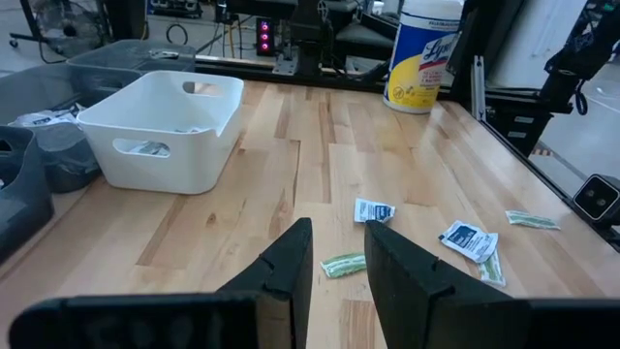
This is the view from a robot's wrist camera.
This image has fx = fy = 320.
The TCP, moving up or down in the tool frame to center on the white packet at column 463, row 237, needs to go 12 cm down.
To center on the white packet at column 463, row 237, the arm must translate right.
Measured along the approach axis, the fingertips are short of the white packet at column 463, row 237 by 20 cm.
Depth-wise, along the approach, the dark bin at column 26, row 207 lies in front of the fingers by 15 cm.
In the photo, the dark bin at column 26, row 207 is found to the left of the gripper.
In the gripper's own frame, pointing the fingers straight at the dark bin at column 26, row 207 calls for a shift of 26 cm left and 6 cm down.
